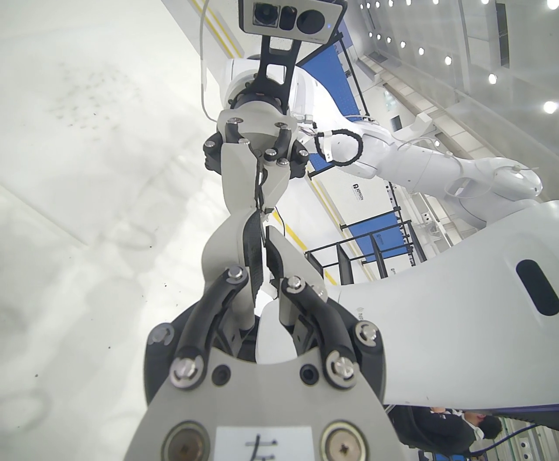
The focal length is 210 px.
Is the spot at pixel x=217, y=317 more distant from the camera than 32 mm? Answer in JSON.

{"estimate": true}

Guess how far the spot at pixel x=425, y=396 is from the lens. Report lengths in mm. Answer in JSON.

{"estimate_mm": 279}

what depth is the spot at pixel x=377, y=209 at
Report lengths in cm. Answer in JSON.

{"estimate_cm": 399.2}

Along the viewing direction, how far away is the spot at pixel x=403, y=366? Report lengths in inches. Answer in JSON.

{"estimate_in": 11.5}

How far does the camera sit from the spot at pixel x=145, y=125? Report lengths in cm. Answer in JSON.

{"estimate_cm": 29.8}

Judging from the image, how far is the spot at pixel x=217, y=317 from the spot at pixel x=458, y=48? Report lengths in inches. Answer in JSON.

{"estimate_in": 241.9}

